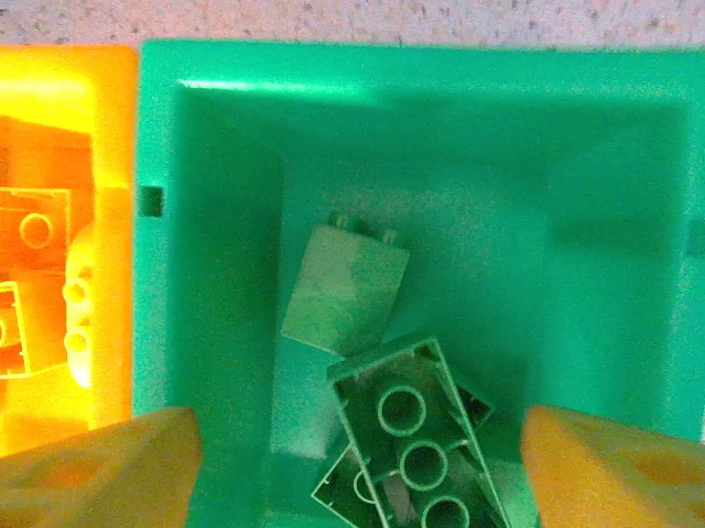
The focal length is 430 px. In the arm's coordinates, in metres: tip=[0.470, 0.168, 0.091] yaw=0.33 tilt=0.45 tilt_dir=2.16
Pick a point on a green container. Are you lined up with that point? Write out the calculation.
Green container: pixel (210, 276)
Spot straight below the gripper: (374, 381)
Error right in the picture: about -0.041 m
Error up in the picture: about 0.032 m
Picture right, in the arm's axes = (cos(yaw), sin(yaw)) = (cos(0.33), sin(0.33)) = (0.946, 0.324)
Picture up, in the arm's axes = (-sin(yaw), cos(yaw)) = (-0.324, 0.946)
Move = error right * picture right + error up * picture up = -0.041 * (0.946, 0.324) + 0.032 * (-0.324, 0.946) = (-0.049, 0.017) m
New position = tip + move = (0.470, 0.168) + (-0.049, 0.017) = (0.421, 0.185) m
Length of the move = sqrt((-0.049)^2 + 0.017^2) = 0.052 m
Lined up (within 0.02 m)? 0.052 >= 0.02, so no
